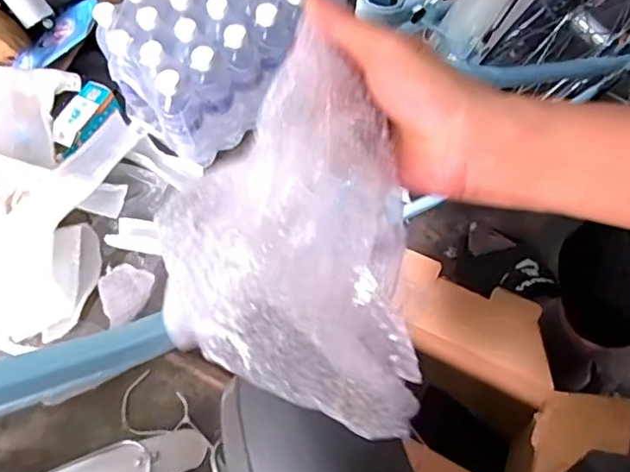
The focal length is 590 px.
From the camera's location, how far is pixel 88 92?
1017mm

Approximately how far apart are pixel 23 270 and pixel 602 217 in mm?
801

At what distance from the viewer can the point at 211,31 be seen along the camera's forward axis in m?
0.913

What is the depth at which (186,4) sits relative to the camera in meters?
0.901

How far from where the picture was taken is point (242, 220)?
0.901ft

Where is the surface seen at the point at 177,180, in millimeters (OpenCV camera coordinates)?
(-233, -94, 990)

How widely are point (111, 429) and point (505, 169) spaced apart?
0.736m

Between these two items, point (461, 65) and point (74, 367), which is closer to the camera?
point (461, 65)

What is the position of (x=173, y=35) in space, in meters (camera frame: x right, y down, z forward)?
(-0.215, -0.305, 0.881)

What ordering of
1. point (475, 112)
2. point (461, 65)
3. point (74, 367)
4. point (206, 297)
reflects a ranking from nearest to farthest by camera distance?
point (206, 297) → point (475, 112) → point (461, 65) → point (74, 367)

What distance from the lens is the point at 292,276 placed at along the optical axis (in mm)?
270

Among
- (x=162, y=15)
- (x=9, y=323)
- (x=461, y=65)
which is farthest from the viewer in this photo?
(x=162, y=15)

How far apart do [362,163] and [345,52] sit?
6.2 centimetres

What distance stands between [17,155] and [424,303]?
2.470ft

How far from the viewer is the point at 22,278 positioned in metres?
0.864

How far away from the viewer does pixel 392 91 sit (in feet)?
1.036

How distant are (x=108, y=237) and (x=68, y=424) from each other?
278mm

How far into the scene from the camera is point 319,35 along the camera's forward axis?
1.054 ft

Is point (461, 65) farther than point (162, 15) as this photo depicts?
No

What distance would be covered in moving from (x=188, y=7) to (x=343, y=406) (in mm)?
785

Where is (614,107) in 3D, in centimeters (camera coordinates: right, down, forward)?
(16.1, -6.9, 31.3)

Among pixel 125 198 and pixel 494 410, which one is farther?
pixel 125 198

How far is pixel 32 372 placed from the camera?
533 millimetres
